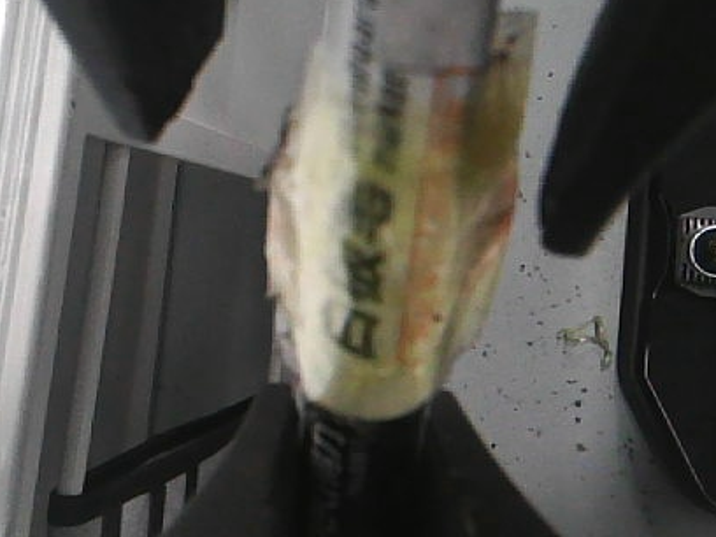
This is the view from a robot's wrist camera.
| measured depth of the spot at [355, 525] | 96 millimeters |
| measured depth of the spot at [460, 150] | 74 millimeters |
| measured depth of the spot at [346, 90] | 71 millimeters |
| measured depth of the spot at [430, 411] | 103 millimeters |
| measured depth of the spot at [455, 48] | 68 millimeters |
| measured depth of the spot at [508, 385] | 1017 millimeters |
